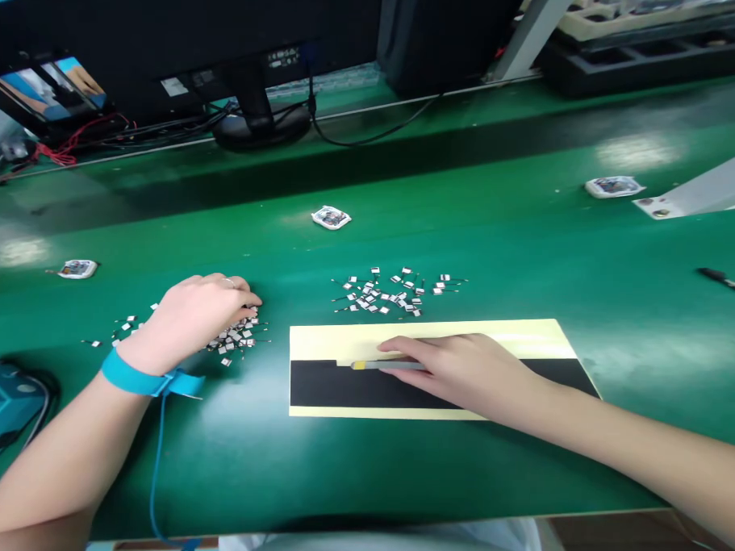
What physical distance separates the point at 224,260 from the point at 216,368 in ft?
0.602

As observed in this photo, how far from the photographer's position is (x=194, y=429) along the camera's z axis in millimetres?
203

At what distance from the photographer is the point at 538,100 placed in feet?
1.670

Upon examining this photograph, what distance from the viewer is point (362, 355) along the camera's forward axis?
0.836ft

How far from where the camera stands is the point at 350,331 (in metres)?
0.270

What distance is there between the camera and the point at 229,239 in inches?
12.95

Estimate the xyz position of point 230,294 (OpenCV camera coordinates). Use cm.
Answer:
(-11.8, 2.2, 19.4)

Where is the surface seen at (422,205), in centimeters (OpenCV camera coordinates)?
(7.0, -13.0, 38.4)

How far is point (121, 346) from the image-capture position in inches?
5.60

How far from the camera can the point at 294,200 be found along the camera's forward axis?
1.252 ft

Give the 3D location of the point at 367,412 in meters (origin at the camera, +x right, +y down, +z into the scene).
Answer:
(-0.002, 0.164, 0.232)

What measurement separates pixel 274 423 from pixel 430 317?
20.5 cm

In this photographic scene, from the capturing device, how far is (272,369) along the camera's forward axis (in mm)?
240

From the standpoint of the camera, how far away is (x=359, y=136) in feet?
1.496

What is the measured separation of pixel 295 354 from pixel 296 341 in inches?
0.67
